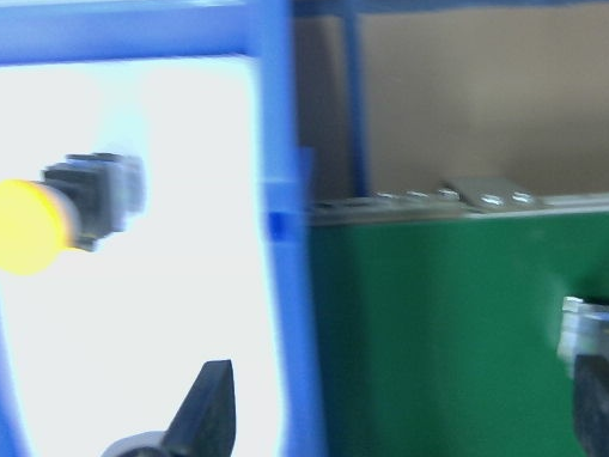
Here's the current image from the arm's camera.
1. Operator question: how far should I jog the arm left/right and up/down to center on the yellow button at pixel x=22, y=220, in m?
0.140 m left and 0.033 m up
2. How far does the yellow button at pixel x=22, y=220 lie from the point of view of this shot, in m?
0.211 m
